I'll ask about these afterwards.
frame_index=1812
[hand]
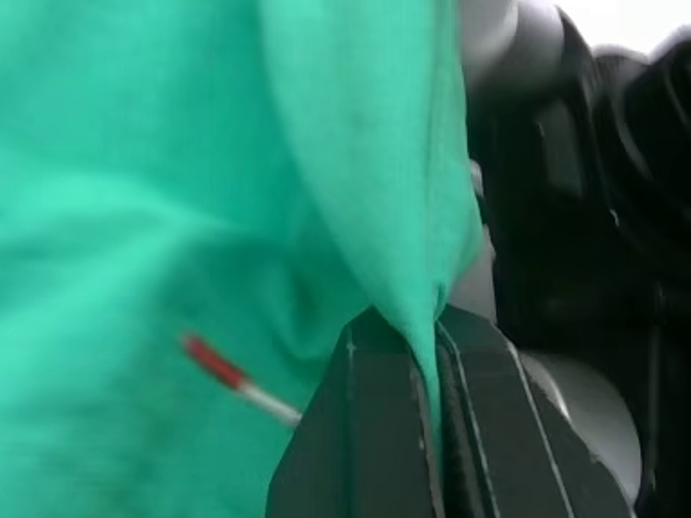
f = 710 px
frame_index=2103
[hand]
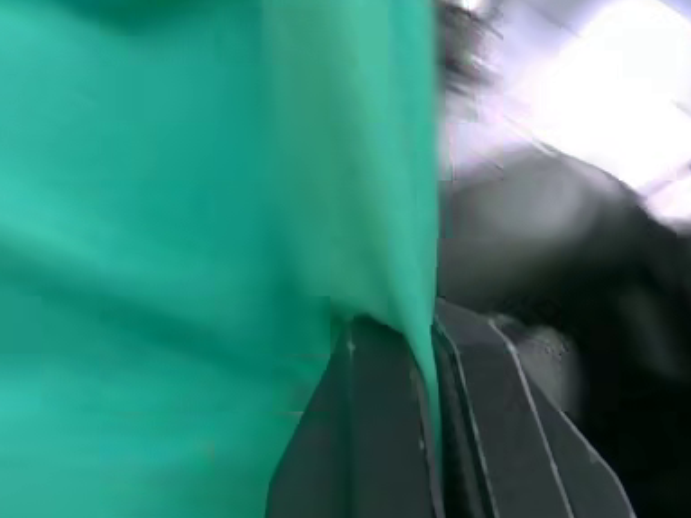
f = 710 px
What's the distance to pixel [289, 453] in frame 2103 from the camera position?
6.9 cm
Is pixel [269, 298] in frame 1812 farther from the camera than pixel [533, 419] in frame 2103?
Yes
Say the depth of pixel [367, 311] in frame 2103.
8.1 cm
